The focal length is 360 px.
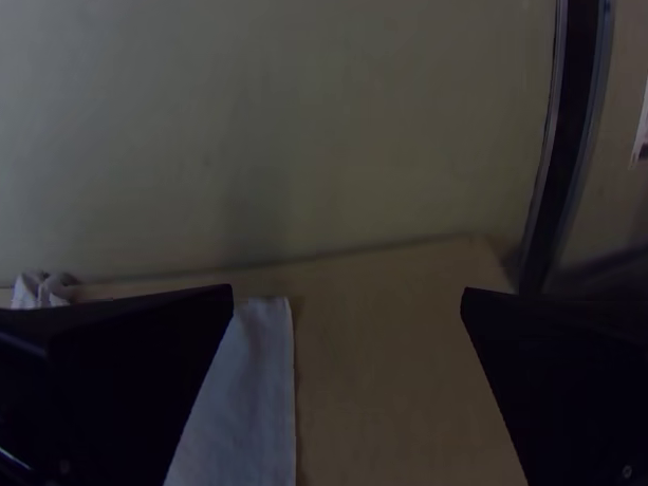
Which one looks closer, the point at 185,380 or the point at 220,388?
the point at 185,380

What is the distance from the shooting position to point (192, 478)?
1.005ft

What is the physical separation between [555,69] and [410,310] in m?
0.391

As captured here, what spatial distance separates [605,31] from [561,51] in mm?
86

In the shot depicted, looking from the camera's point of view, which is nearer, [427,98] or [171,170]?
[427,98]

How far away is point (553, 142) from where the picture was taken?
0.460 metres

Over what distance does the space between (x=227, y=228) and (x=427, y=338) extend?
31.5 cm

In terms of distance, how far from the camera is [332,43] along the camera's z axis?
0.370 meters

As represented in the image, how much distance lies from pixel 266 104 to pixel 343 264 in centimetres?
25.1

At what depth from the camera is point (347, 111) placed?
1.391 ft

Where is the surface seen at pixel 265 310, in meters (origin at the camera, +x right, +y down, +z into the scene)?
(-0.075, 0.087, 0.462)

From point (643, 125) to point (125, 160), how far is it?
84.3 cm

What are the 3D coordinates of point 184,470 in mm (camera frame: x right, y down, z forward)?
(-151, 247, 313)

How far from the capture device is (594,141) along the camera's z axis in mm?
447

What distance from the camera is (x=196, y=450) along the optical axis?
33.2cm

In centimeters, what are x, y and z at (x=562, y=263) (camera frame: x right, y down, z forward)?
(48.0, 5.4, 62.3)

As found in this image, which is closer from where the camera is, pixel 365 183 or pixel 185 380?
pixel 185 380

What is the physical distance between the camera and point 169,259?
55.2 centimetres

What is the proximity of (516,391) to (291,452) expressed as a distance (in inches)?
12.59

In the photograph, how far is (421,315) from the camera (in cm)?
44.3

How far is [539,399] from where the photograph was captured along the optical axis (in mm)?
65
